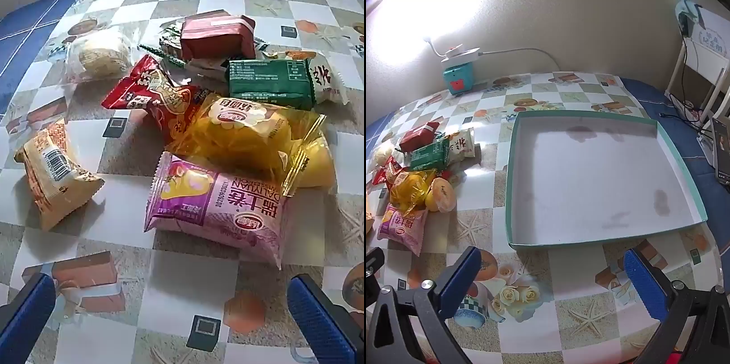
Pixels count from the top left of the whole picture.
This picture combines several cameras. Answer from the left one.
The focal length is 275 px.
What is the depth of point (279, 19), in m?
0.283
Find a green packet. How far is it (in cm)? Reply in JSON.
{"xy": [272, 84], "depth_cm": 19.9}
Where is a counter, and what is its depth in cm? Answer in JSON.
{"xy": [127, 359], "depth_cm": 17.6}
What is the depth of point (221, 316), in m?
0.178
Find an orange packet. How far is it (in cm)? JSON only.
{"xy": [57, 174], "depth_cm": 21.3}
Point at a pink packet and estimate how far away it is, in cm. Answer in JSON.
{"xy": [216, 210], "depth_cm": 17.2}
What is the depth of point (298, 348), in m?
0.156
